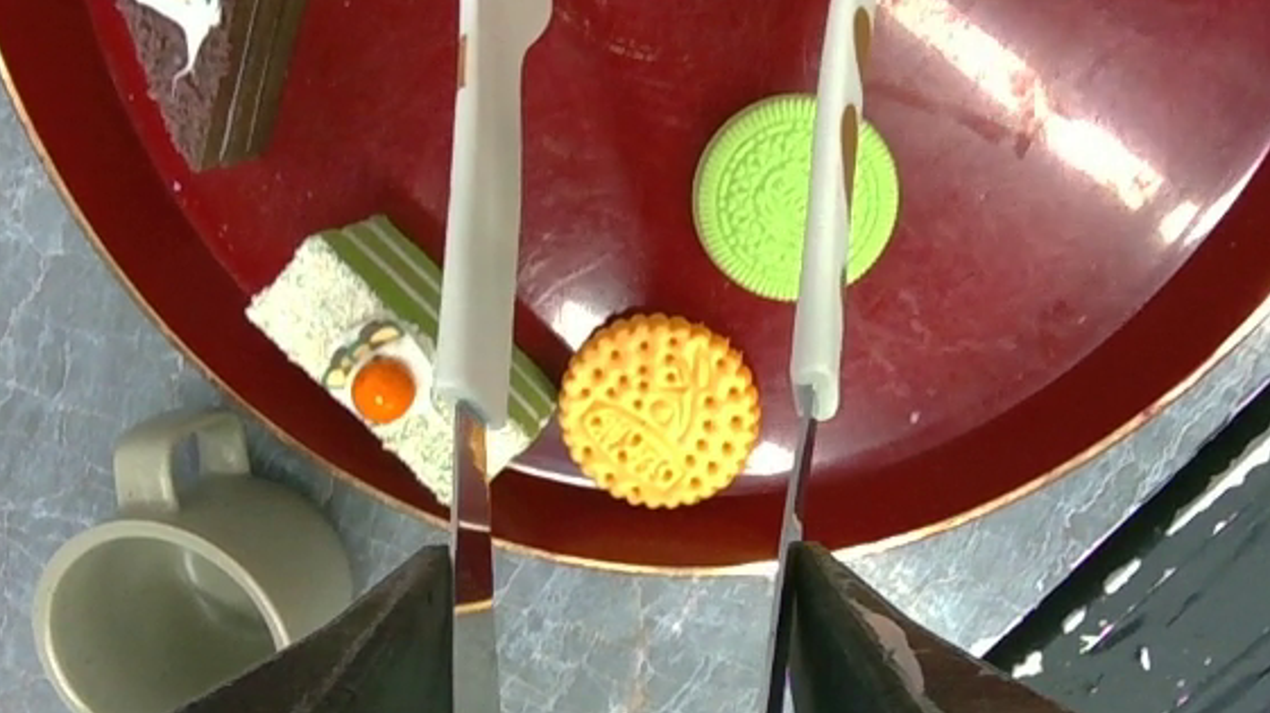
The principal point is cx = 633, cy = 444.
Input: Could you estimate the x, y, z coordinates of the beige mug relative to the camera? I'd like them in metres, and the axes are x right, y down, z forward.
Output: -0.125, 0.040, 0.274
